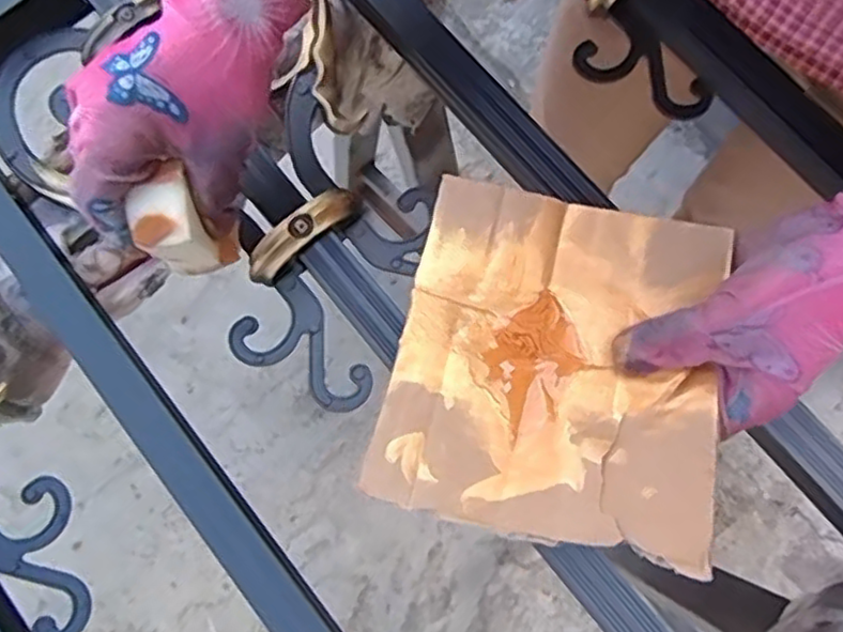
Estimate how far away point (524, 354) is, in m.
0.286
